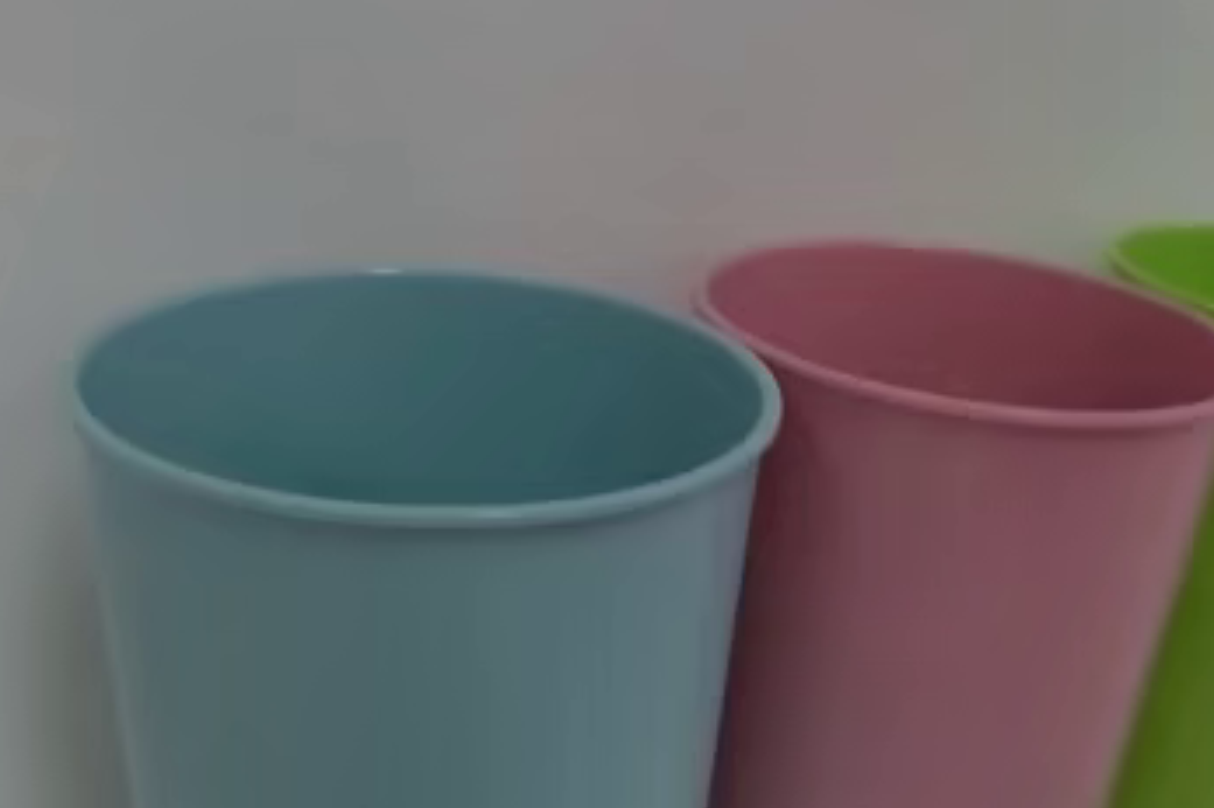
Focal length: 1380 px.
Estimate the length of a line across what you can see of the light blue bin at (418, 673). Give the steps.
Actual size ≈ 13.5 cm
Opposite edges: (131, 759), (708, 759)
Size in pixels = 708 - 131 = 577 px
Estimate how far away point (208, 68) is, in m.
0.360
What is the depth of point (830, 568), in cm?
37.1
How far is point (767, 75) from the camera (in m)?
0.439
